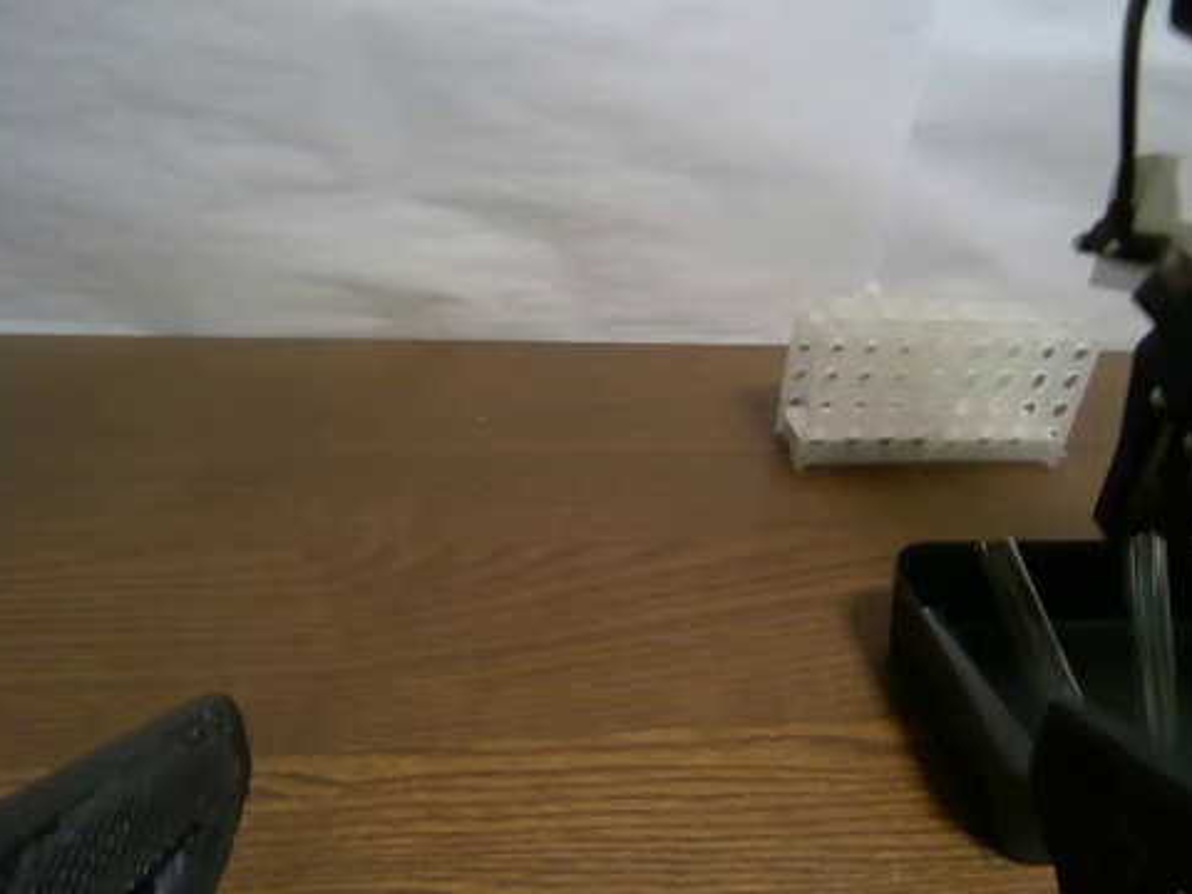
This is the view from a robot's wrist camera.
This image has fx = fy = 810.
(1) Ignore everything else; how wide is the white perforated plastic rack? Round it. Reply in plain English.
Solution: 4in
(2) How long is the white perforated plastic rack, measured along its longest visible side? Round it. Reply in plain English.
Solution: Probably 7in.
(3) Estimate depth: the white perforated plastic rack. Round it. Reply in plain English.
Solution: 19in.
